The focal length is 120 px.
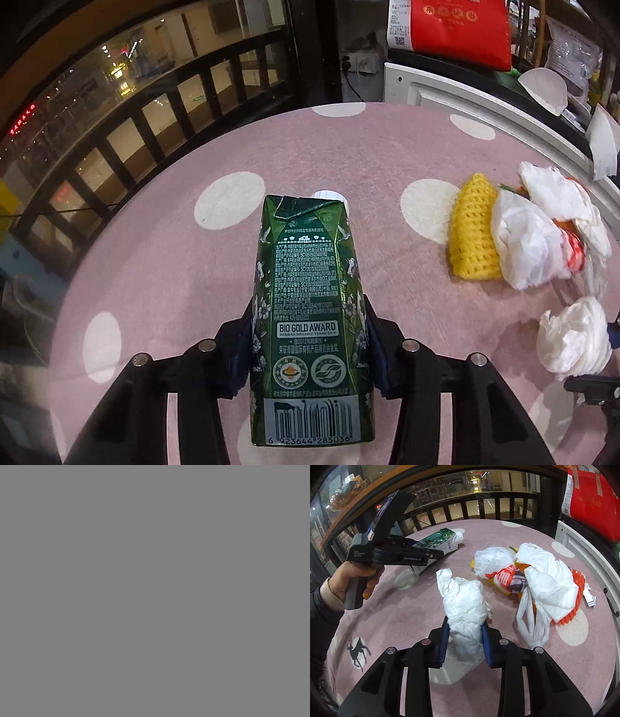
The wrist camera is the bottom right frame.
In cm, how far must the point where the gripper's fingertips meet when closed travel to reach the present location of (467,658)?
3.9

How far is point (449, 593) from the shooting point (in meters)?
0.115

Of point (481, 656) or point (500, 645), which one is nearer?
point (500, 645)

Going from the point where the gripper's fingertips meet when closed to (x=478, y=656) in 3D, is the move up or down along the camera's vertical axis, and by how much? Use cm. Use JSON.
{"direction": "down", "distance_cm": 3.1}

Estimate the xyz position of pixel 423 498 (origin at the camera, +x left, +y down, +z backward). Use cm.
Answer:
(35.4, -78.7, -73.9)

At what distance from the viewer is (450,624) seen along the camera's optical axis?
10.5 centimetres

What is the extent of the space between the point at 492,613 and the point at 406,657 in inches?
4.58

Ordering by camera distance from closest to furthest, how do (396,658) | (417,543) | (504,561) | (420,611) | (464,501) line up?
(396,658), (504,561), (420,611), (417,543), (464,501)

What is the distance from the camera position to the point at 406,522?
32.89 inches

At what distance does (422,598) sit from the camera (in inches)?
7.54

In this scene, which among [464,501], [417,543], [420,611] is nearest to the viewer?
[420,611]

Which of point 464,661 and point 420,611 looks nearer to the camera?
point 464,661

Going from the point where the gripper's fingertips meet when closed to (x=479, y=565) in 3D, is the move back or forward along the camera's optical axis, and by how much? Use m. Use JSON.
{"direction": "forward", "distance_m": 0.026}

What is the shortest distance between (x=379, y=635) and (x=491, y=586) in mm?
209

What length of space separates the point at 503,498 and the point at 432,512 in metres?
0.604

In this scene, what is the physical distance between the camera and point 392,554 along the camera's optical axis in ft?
0.405

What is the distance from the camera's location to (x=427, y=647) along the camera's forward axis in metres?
0.070

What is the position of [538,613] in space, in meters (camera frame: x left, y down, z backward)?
(-0.067, 0.021, -0.094)

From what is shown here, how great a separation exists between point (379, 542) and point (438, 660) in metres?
0.150

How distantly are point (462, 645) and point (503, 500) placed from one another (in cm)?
107.4

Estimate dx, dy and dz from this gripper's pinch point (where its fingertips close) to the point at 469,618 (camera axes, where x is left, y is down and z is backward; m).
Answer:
(-0.003, -0.012, 0.024)

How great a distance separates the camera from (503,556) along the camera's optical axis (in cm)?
14.1

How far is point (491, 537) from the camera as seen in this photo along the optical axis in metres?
0.277

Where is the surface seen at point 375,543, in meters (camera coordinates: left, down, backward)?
(0.114, -0.059, -0.111)

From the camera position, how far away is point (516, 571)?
117 mm

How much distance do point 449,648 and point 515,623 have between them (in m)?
0.086

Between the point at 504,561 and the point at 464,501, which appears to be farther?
the point at 464,501
